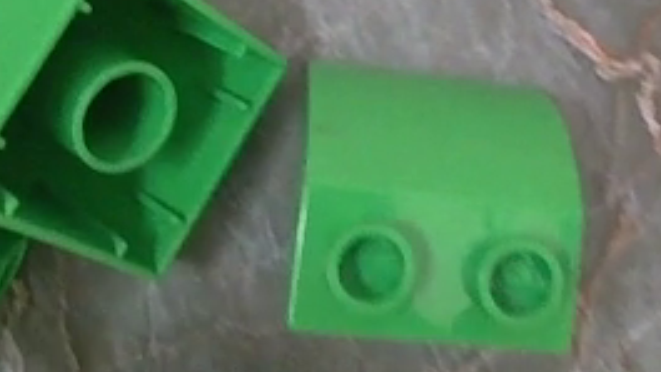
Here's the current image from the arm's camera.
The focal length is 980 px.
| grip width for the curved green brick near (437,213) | 3.1 cm. |
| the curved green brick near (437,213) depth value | 10.6 cm. |
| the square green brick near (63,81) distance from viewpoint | 10.5 cm. |
